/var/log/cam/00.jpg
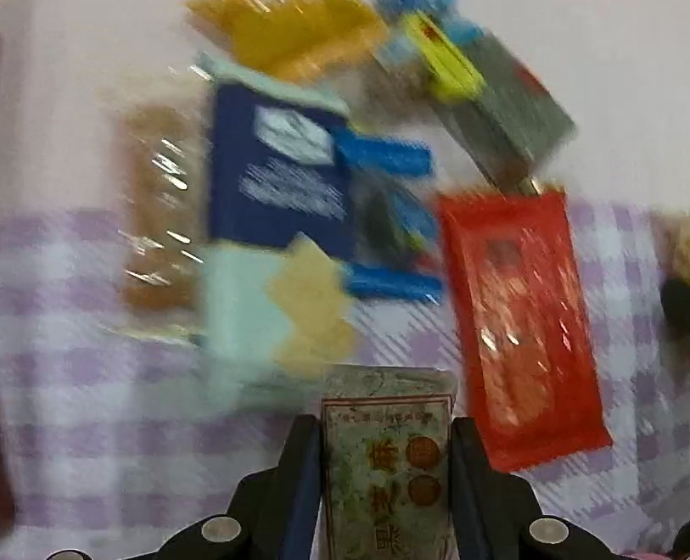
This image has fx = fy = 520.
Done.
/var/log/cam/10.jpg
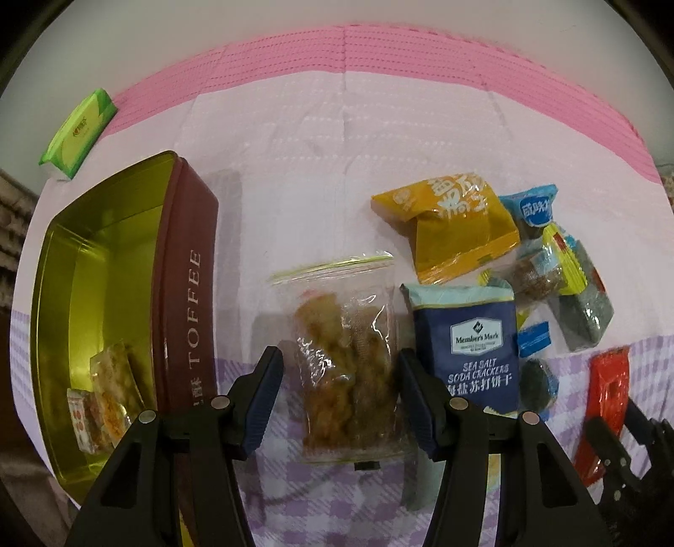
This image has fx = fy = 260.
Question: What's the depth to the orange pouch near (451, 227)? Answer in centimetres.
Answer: 11.8cm

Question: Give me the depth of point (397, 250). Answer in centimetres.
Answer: 14.0cm

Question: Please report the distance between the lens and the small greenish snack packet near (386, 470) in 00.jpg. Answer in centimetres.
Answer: 11.7cm

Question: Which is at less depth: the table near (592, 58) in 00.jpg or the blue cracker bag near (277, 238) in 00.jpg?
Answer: the blue cracker bag

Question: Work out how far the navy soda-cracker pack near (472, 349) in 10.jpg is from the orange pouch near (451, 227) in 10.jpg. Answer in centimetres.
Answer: 6.0cm

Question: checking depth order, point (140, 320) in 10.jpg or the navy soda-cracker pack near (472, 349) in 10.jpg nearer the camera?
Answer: the navy soda-cracker pack near (472, 349) in 10.jpg

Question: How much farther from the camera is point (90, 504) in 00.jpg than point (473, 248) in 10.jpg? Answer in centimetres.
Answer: 4.4cm

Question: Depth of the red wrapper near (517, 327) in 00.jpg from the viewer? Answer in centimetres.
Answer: 19.8cm

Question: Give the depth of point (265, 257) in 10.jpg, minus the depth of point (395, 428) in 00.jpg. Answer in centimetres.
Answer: 2.6cm

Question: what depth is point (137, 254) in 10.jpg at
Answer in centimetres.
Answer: 14.9cm

